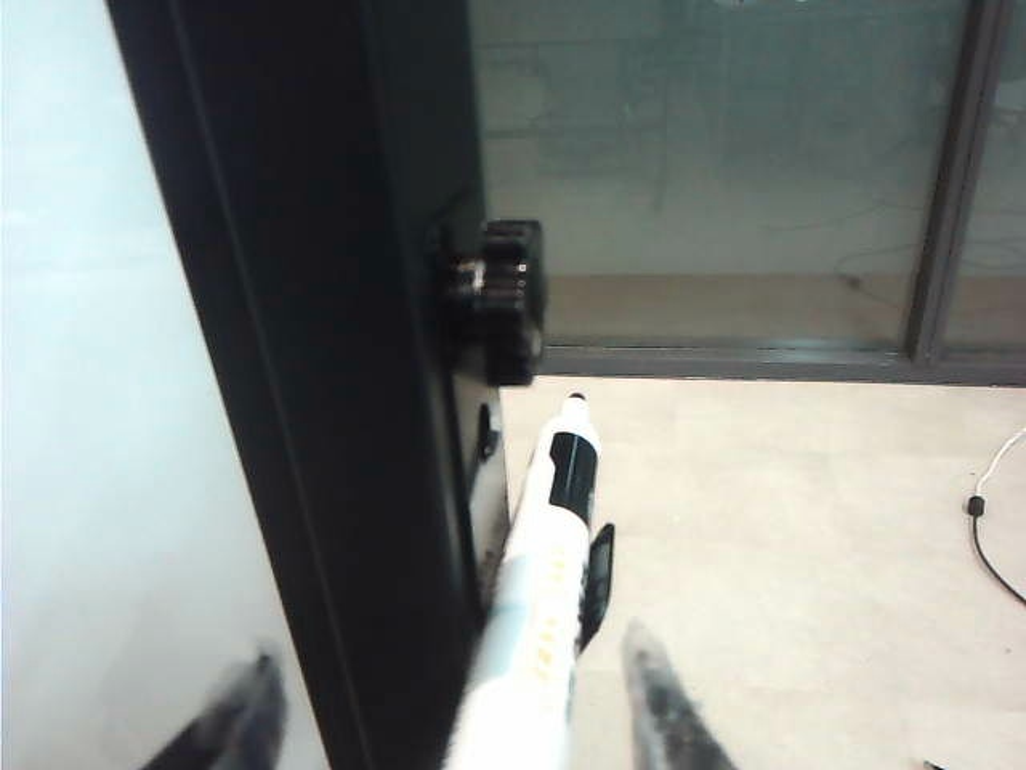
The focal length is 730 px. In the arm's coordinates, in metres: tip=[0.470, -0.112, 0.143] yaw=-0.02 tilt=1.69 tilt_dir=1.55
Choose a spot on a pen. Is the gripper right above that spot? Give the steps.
Pen: pixel (536, 600)
Going straight down, the gripper lands at: (454, 666)
Gap right in the image ~ 0.011 m
Gap up in the image ~ 0.011 m
Image right, in the arm's axes = (cos(yaw), sin(yaw)) = (cos(-0.02), sin(-0.02)) = (1.000, -0.020)
Image up, in the arm's axes = (-sin(yaw), cos(yaw)) = (0.020, 1.000)
Move = gap right * image right + gap up * image up = 0.011 * (1.000, -0.020) + 0.011 * (0.020, 1.000) = (0.011, 0.011) m
Goal = tip + move = (0.470, -0.112) + (0.011, 0.011) = (0.481, -0.101) m
Distance to move = sqrt(0.011**2 + 0.011**2) = 0.016 m
Lined up (within 0.02 m)? 0.016 < 0.02, so yes
